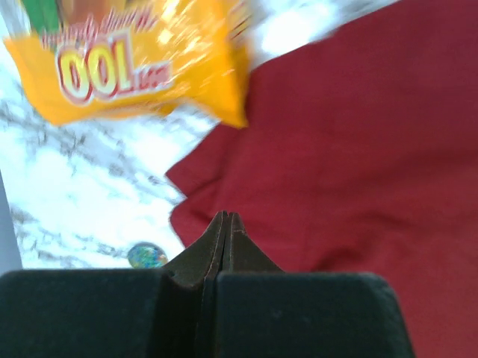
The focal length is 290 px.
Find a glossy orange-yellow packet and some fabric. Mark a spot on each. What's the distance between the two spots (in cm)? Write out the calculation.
Glossy orange-yellow packet: pixel (110, 59), depth ≈ 15.3 cm
Fabric: pixel (351, 171), depth ≈ 21.1 cm
Gap across the image ≈ 16.0 cm
Depth gap = 21.1 - 15.3 = 5.8 cm
Distance = sqrt(gap across the image^2 + depth gap^2) = sqrt(16.0^2 + 5.8^2) = 17.0 cm
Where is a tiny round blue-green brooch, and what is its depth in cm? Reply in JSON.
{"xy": [145, 255], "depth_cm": 30.6}
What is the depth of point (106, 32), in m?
0.15
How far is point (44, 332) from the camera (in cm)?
3.0
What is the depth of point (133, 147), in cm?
25.3
